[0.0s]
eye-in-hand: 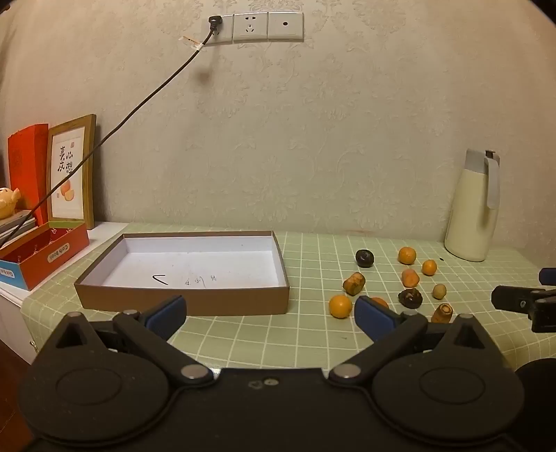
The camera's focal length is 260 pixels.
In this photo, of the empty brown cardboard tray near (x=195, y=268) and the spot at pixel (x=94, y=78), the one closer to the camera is the empty brown cardboard tray near (x=195, y=268).
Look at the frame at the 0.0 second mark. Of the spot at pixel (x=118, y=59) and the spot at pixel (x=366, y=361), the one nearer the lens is the spot at pixel (x=366, y=361).
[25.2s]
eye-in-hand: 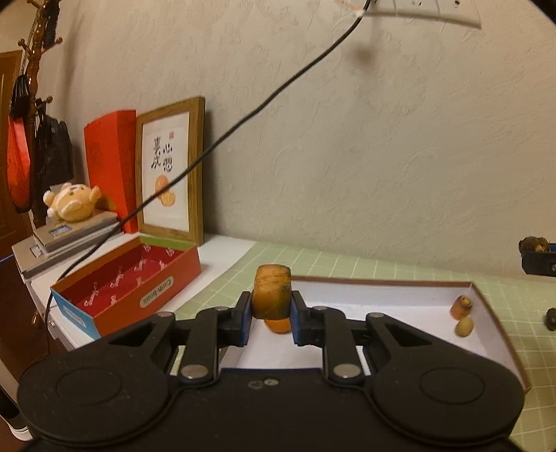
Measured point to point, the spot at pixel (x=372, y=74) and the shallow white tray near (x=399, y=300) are 40 centimetres apart.
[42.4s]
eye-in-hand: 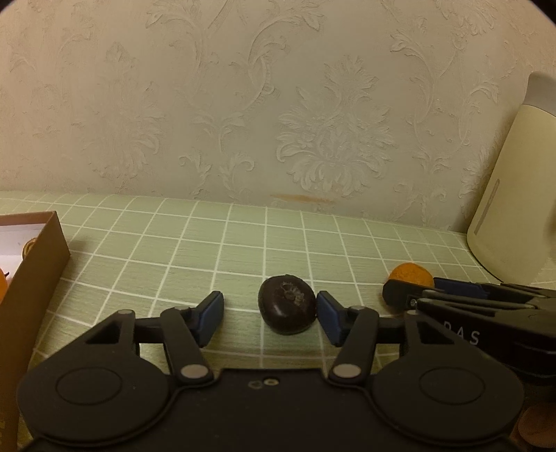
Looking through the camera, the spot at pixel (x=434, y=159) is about 28 centimetres away.
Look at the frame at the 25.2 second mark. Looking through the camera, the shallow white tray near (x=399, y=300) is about 35 centimetres away.
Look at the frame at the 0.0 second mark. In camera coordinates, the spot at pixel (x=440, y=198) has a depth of 60 centimetres.
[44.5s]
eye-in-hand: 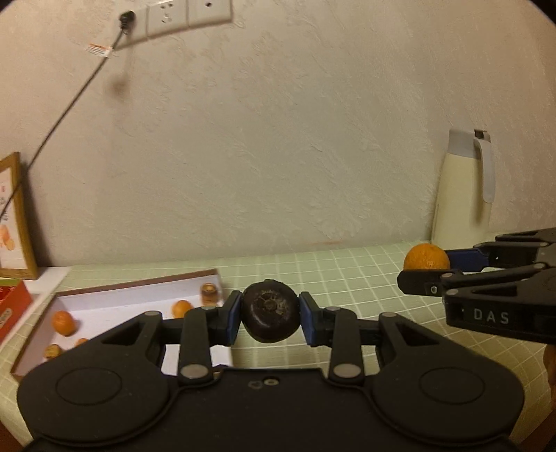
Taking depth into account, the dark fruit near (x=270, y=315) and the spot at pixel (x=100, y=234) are 59 centimetres apart.
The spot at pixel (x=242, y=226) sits 55 centimetres from the camera.
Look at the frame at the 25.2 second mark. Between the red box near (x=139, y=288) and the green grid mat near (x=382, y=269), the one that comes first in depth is the red box.
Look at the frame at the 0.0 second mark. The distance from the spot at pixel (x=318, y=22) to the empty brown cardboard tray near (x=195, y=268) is 65 centimetres.
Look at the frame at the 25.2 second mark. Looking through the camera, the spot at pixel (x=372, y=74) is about 39 centimetres away.
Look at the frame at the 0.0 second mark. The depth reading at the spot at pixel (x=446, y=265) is 49 centimetres.
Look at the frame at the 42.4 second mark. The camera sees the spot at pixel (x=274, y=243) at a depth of 24 centimetres.
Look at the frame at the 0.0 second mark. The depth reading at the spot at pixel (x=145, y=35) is 51 centimetres.
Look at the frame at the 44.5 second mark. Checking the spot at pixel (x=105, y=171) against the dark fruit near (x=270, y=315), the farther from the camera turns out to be the spot at pixel (x=105, y=171).
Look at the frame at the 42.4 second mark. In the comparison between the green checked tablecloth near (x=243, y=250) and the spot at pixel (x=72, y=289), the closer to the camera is the spot at pixel (x=72, y=289).
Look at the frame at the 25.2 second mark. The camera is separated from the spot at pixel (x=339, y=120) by 45 centimetres.
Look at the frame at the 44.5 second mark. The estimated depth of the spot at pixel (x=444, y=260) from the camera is 17 centimetres.
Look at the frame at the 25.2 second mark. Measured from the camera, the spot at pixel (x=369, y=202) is 48 centimetres away.
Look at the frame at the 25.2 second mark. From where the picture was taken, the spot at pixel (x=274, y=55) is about 45 centimetres away.
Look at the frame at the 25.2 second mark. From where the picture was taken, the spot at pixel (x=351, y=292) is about 36 centimetres away.
